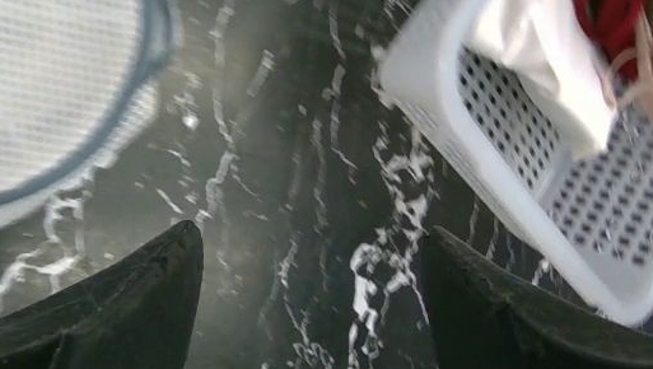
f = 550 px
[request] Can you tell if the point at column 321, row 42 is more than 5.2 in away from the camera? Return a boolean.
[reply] true
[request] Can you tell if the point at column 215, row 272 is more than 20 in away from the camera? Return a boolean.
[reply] false
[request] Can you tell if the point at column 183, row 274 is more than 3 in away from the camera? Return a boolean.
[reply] true
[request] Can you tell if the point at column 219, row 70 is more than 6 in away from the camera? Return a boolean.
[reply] true
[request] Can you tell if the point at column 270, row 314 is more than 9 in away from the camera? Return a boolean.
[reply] true
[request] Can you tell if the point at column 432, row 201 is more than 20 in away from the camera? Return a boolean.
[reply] false
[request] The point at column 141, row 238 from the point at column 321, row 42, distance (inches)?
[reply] 6.0
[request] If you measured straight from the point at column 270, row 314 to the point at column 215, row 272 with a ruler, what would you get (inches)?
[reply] 1.9
